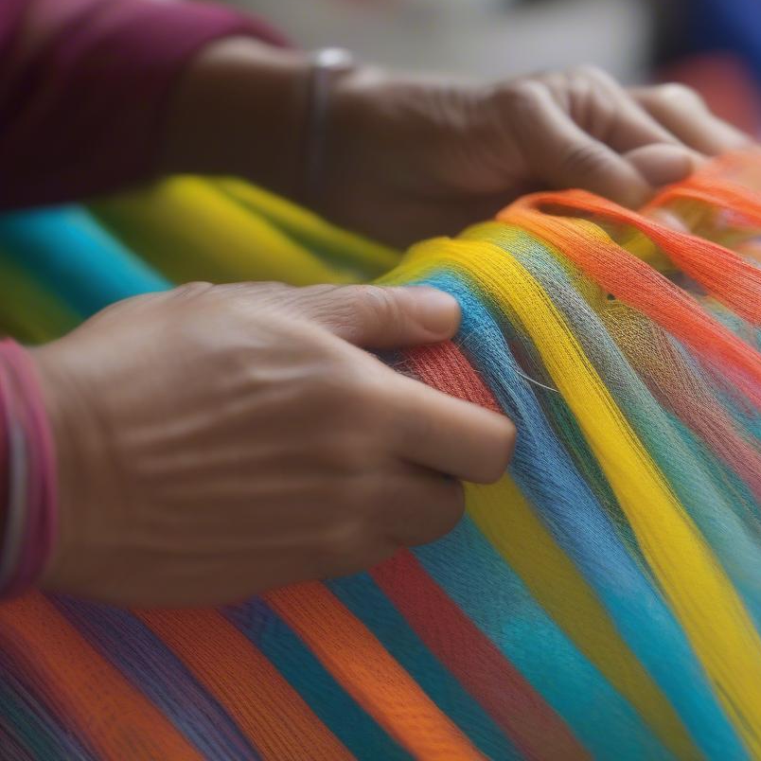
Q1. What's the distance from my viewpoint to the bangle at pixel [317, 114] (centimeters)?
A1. 60.1 centimeters

